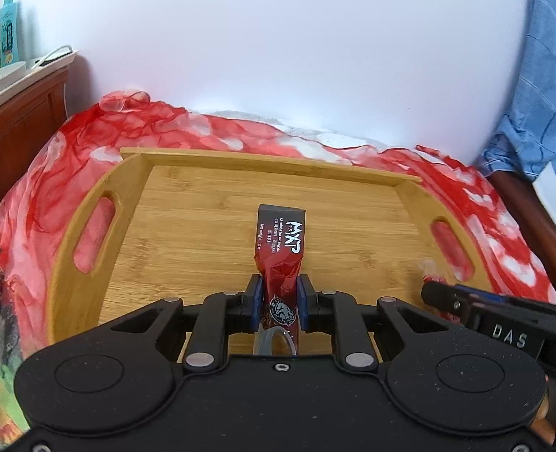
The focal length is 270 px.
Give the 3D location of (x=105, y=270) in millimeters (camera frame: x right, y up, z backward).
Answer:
(-134, -36, -179)

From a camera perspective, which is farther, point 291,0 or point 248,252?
point 291,0

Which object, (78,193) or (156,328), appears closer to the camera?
(156,328)

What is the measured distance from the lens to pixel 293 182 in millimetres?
302

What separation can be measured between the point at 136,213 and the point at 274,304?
0.170 metres

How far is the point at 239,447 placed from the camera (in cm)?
3.6

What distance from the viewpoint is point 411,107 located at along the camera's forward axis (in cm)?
49.6

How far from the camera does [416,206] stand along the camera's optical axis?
0.301 metres

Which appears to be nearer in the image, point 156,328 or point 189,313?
point 156,328

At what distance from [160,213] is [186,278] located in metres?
0.077

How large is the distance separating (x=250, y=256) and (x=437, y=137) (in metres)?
0.566

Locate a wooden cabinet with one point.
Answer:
(24, 109)

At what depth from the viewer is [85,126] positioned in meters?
0.363

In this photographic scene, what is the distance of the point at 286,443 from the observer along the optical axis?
0.038 meters

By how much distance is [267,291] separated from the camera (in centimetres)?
13.7

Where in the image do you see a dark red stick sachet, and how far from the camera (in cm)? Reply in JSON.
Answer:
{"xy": [280, 240], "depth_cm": 15.0}

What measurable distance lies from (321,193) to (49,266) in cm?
28.7

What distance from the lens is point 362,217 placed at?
28.2 cm

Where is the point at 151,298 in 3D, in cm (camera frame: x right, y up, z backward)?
(-9.2, -5.3, -17.8)

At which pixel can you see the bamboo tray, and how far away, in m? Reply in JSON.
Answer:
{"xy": [210, 218], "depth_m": 0.243}

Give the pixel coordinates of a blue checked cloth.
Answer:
(546, 94)
